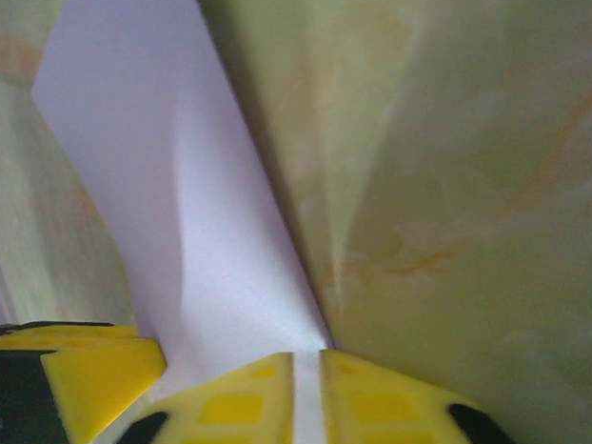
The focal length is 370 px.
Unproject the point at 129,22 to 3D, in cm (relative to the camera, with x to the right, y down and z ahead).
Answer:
(-4.8, -5.8, 10.7)

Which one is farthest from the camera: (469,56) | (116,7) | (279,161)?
(116,7)

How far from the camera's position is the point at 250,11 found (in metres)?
0.08

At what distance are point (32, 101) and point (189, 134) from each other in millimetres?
142

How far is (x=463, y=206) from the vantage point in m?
0.06

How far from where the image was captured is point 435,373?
0.240ft

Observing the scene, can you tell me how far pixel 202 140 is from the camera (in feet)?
0.33

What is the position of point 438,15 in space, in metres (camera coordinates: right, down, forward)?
(0.022, -0.031, 0.056)

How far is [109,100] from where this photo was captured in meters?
0.13

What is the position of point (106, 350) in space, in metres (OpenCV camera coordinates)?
(-0.070, 0.047, 0.136)

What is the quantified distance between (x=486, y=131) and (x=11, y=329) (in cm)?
19.5

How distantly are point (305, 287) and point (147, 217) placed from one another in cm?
7.4

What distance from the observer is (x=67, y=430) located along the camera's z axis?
0.12m

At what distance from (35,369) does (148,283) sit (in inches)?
1.80

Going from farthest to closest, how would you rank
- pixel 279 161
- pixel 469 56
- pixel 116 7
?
pixel 116 7 > pixel 279 161 > pixel 469 56

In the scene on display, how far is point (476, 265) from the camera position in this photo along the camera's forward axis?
0.06m

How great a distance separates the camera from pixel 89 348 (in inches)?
5.28

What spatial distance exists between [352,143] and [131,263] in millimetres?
123

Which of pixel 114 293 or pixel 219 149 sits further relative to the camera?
pixel 114 293

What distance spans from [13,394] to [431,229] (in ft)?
0.47

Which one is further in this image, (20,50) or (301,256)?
(20,50)

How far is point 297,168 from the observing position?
8.3 cm

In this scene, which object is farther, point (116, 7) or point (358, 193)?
point (116, 7)
